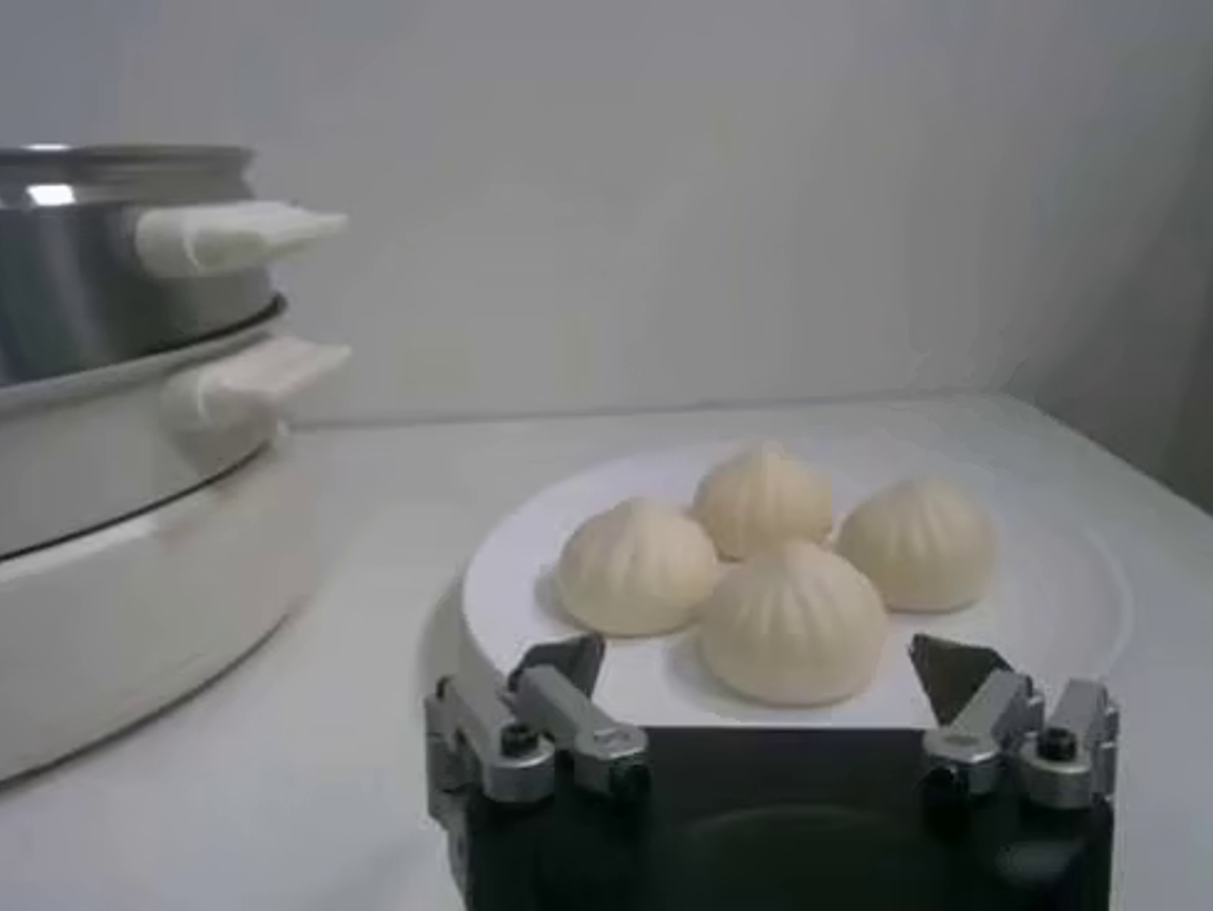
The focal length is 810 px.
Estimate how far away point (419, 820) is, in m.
0.284
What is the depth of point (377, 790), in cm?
29.8
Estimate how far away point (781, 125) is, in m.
0.636
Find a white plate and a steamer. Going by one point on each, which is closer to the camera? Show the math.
White plate: at (1048, 607), depth ≈ 38.4 cm
Steamer: at (68, 444), depth ≈ 29.0 cm
Depths: 29.0 < 38.4
Closer to the camera: steamer
